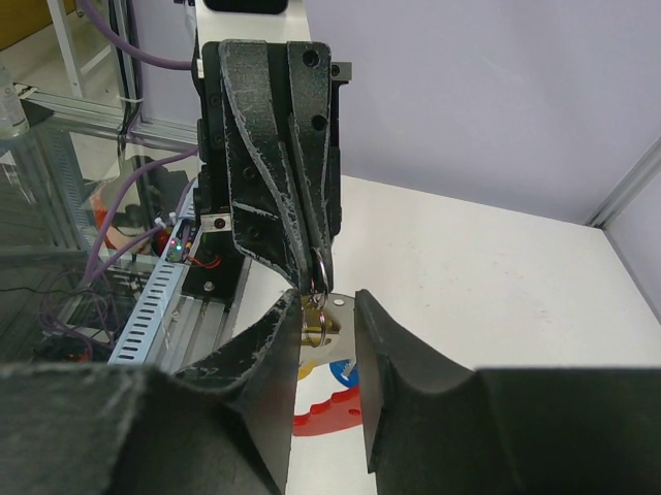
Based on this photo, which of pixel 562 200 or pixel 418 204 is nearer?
pixel 418 204

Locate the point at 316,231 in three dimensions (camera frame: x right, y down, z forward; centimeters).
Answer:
(-0.6, -0.7, 15.9)

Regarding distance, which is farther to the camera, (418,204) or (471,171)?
(471,171)

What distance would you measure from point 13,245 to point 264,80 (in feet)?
2.010

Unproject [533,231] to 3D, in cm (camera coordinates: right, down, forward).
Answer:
(40.1, -3.8, 79.7)

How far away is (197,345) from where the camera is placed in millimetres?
495

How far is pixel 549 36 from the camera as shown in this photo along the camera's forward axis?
65.2 cm

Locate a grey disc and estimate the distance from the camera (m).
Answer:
(345,318), 0.158 m

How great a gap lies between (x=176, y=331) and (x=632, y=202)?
35.56 inches

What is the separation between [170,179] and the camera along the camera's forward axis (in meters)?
0.739

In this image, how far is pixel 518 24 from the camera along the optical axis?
64.1 cm

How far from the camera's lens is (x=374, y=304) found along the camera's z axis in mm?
125

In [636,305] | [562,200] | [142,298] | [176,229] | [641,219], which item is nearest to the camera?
[142,298]

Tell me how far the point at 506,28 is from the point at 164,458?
0.780 m

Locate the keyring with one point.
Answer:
(323, 271)

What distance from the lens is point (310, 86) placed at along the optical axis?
0.620ft

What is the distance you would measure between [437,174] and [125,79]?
2.071ft

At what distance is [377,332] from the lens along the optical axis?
100 millimetres

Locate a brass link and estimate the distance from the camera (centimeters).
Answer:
[318,326], 15.7 centimeters

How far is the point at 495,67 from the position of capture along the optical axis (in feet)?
2.266
